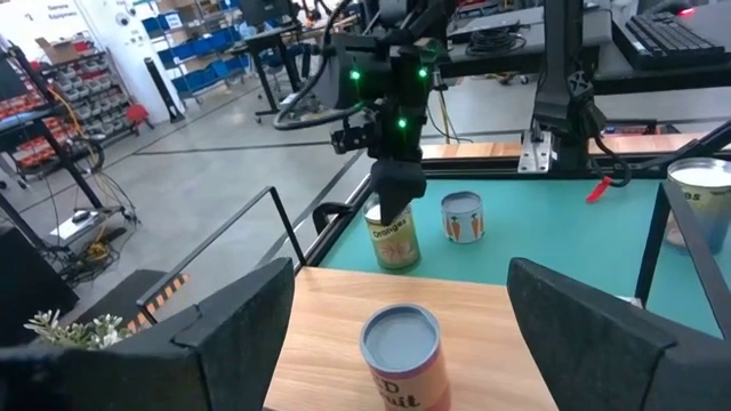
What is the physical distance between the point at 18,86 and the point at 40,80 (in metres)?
0.14

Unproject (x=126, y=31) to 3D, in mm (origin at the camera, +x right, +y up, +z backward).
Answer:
(-3204, 2347, -4832)

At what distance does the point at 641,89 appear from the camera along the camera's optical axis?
33.73 inches

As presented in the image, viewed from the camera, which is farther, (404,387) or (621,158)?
(621,158)

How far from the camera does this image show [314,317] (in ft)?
1.47

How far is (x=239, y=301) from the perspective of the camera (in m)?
0.07

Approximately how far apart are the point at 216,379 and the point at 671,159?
2.345ft

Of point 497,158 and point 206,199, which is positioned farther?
point 206,199

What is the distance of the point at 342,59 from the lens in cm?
36.9

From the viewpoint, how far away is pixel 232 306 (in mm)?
74

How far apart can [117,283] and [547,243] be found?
8.752ft

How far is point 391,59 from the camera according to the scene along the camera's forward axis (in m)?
0.39

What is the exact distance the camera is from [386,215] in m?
0.47

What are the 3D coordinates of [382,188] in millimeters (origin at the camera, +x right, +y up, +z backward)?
(15, 22, -408)

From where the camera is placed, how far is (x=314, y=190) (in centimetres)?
282.7

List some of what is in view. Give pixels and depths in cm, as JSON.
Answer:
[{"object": "red can", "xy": [399, 354], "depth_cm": 29.0}]

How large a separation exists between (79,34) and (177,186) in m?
2.95

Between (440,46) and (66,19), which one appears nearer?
(440,46)
